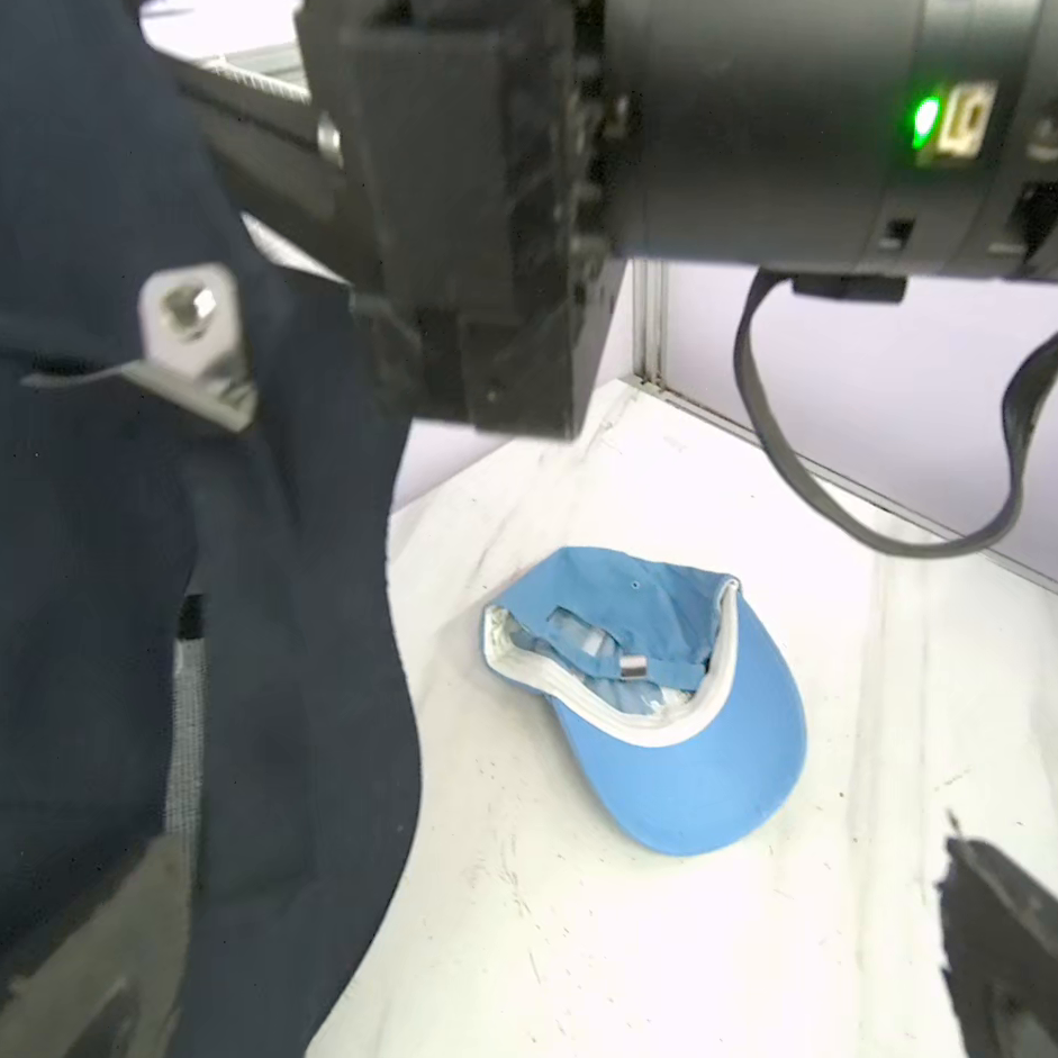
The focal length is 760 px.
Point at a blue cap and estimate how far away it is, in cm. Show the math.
Location: (638, 642)
Endpoints: (556, 552), (769, 816)
Size in pixels = sqrt((769 - 556)^2 + (816 - 552)^2) = 339 px
Actual size: about 24.4 cm
Depth = focal length * actual size / size in pixels = 760 * 24.4 / 339 = 54.7 cm
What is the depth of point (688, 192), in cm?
9.5
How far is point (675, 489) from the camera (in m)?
0.767
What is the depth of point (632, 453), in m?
0.819
